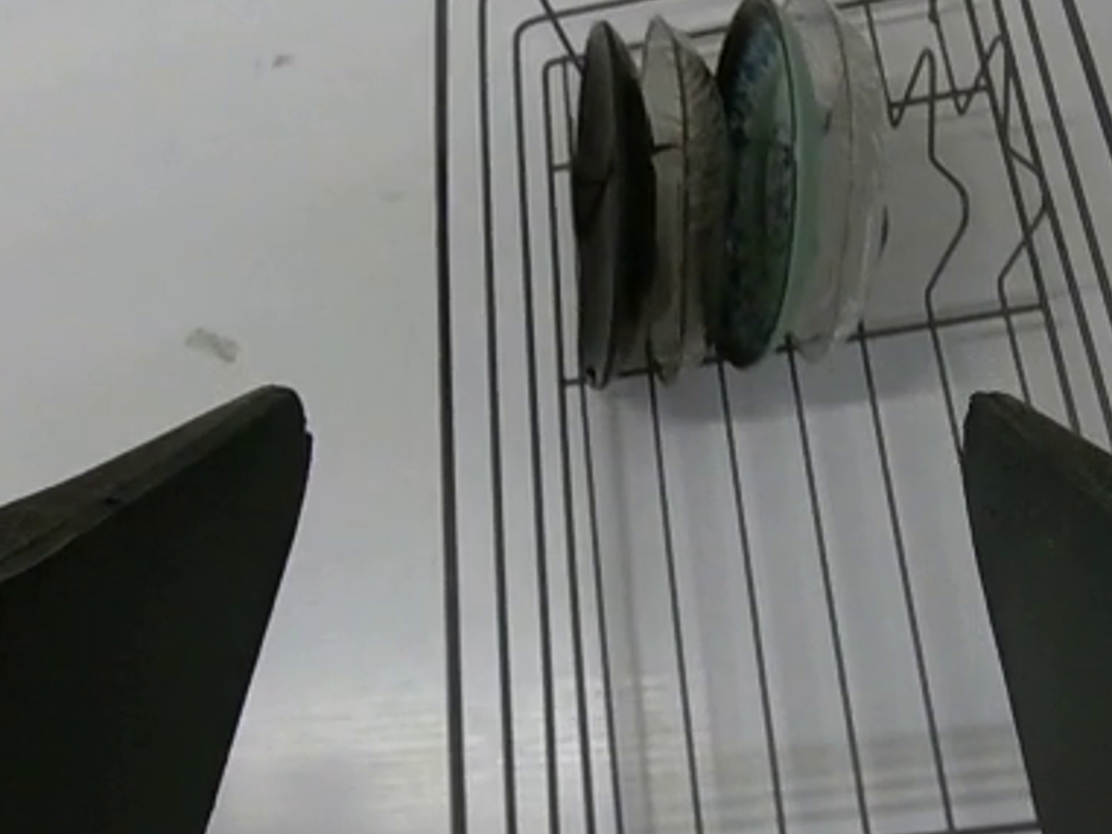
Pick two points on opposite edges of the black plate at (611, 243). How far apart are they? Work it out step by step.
Real size: about 13.1 cm
Opposite edges: (611, 27), (611, 377)
Size in pixels = 377 - 27 = 350 px
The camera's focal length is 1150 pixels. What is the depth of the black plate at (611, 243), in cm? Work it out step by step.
Depth = focal length * real size / size in pixels = 1150 * 13.1 / 350 = 43.0 cm
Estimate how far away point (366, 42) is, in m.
0.628
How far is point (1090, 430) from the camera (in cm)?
46.7
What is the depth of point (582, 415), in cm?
51.3
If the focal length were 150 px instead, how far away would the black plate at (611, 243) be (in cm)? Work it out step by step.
Depth = focal length * real size / size in pixels = 150 * 13.1 / 350 = 5.6 cm
